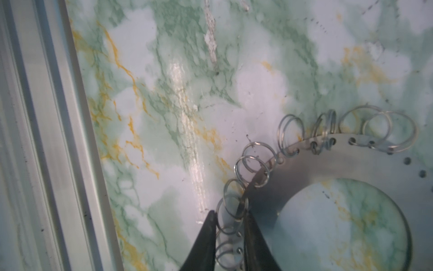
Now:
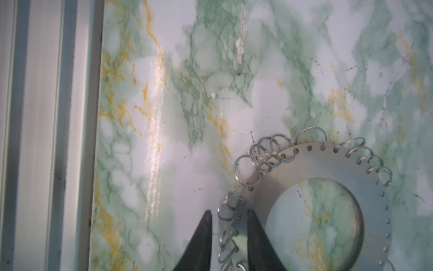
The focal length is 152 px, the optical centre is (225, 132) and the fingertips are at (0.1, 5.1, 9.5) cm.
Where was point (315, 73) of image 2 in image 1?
[315, 36]
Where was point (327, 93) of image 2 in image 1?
[339, 56]
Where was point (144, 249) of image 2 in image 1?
out of view
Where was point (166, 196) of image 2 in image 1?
[176, 221]
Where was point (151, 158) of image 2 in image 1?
[153, 187]
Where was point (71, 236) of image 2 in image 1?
[109, 267]
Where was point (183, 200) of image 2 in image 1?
[192, 223]
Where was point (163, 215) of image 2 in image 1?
[177, 240]
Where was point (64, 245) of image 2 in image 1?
out of view
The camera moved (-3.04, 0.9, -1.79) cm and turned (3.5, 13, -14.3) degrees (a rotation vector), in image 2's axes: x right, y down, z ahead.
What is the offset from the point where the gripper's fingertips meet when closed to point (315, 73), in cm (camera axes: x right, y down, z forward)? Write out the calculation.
Match in image 1: (315, 36)
Lens distortion: small
Without the rotation = (315, 36) rotated by (-3.5, -13, 14.3) degrees = (288, 75)
Parallax in x = 288 − 315 = -27 px
Pixels from centre = 288 − 225 = 63 px
Depth = (focal length × move right − pixels from centre × move ahead) ÷ parallax = (152 × (-3.04) − 63 × (-1.79)) ÷ (-27) = (-462.08 − (-112.77)) ÷ (-27) = -349.31 ÷ (-27) = 12.9 cm
Right of the camera ≈ 7.7 cm
Down from the camera ≈ -4.7 cm
Offset = (right, down, depth) − fingertips = (7.7, -4.7, 12.9) − (0.1, 5.1, 9.5) = (7.6, -9.8, 3.4) cm
Between the fingers? no
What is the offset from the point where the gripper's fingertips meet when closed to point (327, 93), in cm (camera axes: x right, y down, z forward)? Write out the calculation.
Match in image 1: (339, 56)
Lens distortion: small
Without the rotation = (339, 56) rotated by (-3.5, -13, 14.3) degrees = (302, 98)
Parallax in x = 302 − 327 = -25 px
Pixels from centre = 302 − 225 = 77 px
Depth = (focal length × move right − pixels from centre × move ahead) ÷ parallax = (152 × (-3.04) − 77 × (-1.79)) ÷ (-25) = (-462.08 − (-137.83)) ÷ (-25) = -324.25 ÷ (-25) = 13.0 cm
Right of the camera ≈ 8.8 cm
Down from the camera ≈ -3.1 cm
Offset = (right, down, depth) − fingertips = (8.8, -3.1, 13.0) − (0.1, 5.1, 9.5) = (8.7, -8.2, 3.5) cm
Between the fingers? no
